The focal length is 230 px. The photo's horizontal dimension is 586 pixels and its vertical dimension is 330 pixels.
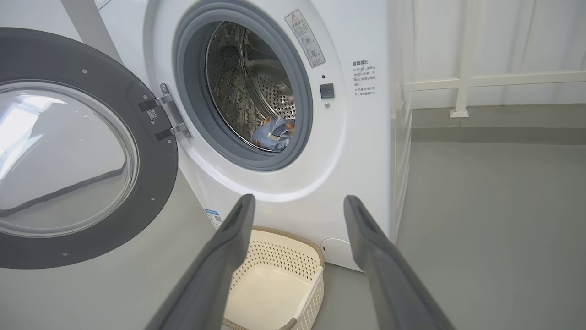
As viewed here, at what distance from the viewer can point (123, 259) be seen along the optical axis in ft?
2.870

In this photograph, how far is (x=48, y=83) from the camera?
0.393 meters

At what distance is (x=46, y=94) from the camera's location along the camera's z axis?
38.7 centimetres

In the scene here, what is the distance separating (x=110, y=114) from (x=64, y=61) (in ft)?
0.379

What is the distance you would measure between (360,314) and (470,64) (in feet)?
3.701

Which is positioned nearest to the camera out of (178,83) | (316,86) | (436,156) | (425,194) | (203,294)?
(203,294)

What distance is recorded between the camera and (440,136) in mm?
1037

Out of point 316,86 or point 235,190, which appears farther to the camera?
point 235,190

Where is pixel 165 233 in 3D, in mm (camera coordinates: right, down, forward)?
(-538, 223, 955)

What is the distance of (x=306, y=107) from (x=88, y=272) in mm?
1066

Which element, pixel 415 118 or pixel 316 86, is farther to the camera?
pixel 415 118

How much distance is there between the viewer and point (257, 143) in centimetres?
63.5

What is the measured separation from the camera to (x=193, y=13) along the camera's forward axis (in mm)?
395

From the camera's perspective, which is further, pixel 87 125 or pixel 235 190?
pixel 235 190

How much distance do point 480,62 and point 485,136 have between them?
0.330 meters

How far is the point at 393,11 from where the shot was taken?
0.271 m

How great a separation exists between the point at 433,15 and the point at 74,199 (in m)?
1.399

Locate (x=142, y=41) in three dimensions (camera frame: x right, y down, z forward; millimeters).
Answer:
(-319, -301, 468)

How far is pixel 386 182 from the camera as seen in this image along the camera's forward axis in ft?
1.286

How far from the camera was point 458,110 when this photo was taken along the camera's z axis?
3.477ft

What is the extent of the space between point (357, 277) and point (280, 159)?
37.3 cm

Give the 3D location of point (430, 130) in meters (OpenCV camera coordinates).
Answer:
(0.659, -0.243, 1.046)

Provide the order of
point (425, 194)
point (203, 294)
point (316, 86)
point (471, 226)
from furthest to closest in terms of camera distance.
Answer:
point (425, 194), point (471, 226), point (316, 86), point (203, 294)
